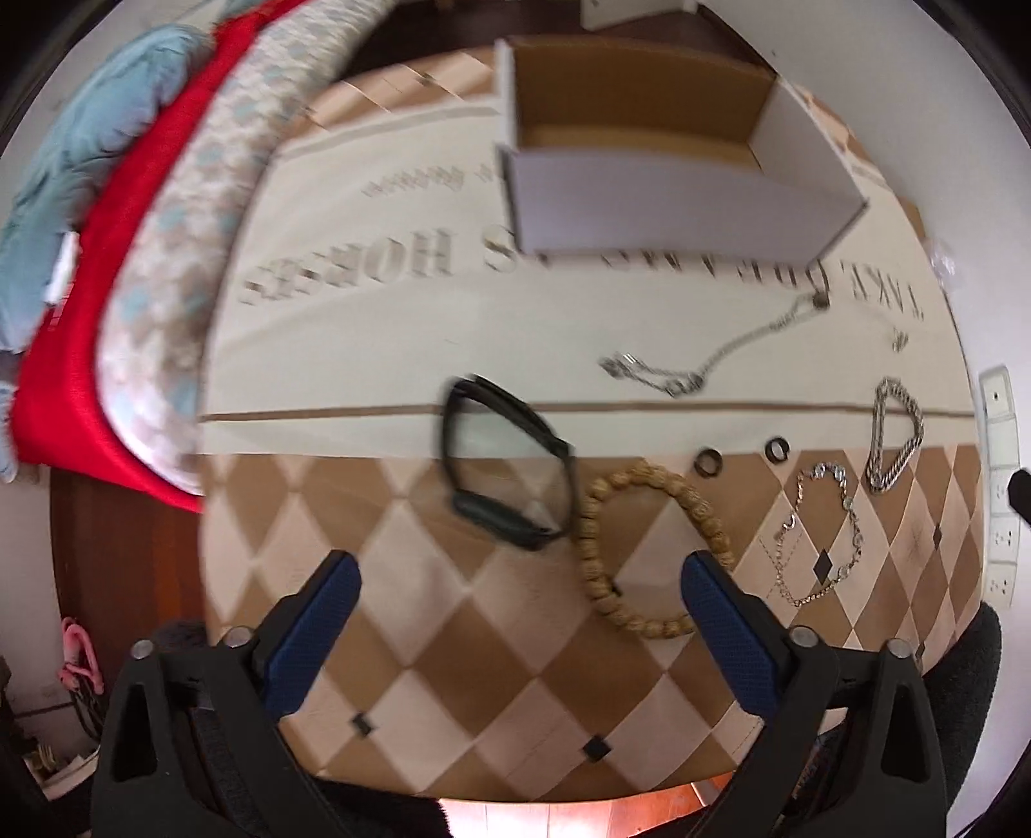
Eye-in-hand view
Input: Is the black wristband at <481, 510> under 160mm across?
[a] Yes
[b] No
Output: a
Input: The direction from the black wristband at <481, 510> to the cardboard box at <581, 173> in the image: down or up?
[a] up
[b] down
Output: a
